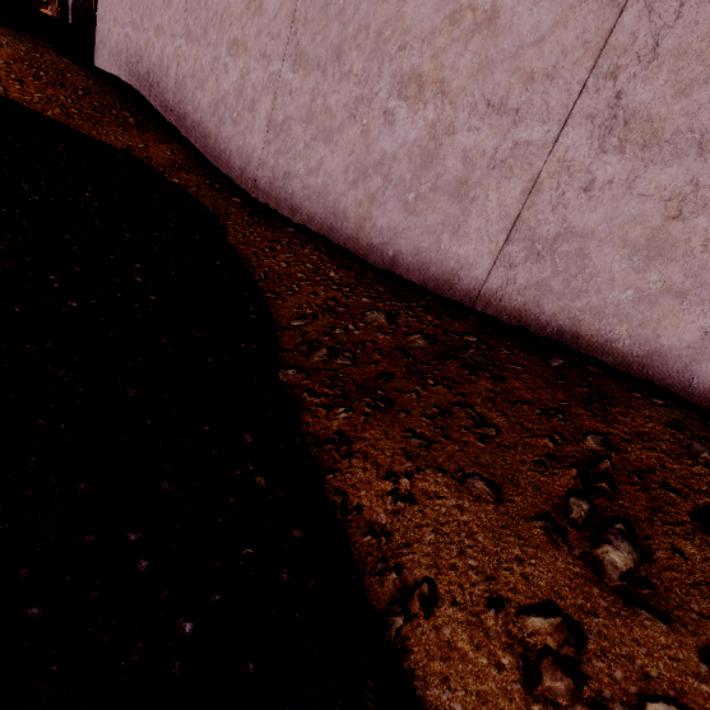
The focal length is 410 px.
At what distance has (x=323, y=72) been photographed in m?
4.55

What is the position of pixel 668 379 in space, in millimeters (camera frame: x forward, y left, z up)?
(2304, -1824, -141)

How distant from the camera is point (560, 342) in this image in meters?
2.75

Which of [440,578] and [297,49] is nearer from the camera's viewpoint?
[440,578]

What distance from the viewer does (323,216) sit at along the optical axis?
15.3ft

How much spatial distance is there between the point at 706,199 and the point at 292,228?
373 centimetres

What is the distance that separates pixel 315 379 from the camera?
2.37m

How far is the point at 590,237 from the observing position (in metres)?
2.58

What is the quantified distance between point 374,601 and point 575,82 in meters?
3.20

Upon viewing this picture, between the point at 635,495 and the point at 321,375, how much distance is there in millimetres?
1609

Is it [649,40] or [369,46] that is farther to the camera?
[369,46]

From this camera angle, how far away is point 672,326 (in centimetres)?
228

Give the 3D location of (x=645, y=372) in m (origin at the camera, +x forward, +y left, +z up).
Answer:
(2.39, -1.75, -0.11)

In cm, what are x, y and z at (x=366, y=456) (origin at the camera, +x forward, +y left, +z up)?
(186, -6, -46)

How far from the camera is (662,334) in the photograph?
232 cm

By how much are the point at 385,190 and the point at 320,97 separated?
1644mm

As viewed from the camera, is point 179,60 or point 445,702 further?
point 179,60

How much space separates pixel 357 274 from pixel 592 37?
2.33 m

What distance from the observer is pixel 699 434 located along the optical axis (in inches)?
75.6

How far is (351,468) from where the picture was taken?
1.82 meters

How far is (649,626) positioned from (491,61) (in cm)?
356

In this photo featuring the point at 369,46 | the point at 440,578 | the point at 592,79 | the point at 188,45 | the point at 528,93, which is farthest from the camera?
the point at 188,45

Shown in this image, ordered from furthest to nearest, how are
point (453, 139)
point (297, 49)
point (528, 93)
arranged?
point (297, 49) > point (453, 139) > point (528, 93)
